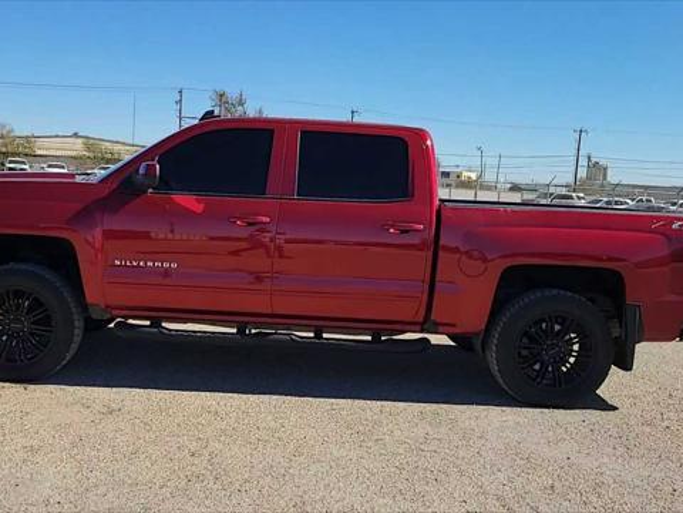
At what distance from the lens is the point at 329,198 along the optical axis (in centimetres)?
544

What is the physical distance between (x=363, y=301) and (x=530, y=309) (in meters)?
1.22

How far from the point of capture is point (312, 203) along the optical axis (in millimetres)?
5383

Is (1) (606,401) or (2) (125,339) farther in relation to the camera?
(2) (125,339)

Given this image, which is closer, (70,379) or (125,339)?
(70,379)

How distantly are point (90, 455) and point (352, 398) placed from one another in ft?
6.65

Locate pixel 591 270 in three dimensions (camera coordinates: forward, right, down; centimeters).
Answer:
(568, 190, 10)

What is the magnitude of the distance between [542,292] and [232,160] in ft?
8.25

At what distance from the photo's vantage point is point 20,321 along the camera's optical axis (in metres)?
5.42

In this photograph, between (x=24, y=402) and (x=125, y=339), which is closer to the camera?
(x=24, y=402)

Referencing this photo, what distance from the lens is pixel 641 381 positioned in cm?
645

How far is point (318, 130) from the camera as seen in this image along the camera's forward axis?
555cm

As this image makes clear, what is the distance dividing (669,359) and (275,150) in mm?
4531

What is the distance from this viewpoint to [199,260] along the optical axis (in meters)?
5.36

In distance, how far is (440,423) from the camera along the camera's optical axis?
5.03 m

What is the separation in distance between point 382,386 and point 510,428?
1.16 m

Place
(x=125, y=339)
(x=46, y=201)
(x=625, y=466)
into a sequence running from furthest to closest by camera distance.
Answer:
(x=125, y=339), (x=46, y=201), (x=625, y=466)

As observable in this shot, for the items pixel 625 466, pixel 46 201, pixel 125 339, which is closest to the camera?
pixel 625 466

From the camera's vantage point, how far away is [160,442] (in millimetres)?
4368

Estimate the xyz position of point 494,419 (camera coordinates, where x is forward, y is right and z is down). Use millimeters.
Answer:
(5193, 1070, 1142)

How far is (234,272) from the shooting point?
538 cm

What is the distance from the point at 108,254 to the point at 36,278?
0.57 m

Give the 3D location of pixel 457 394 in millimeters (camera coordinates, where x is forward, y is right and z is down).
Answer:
(5760, 901, 1070)
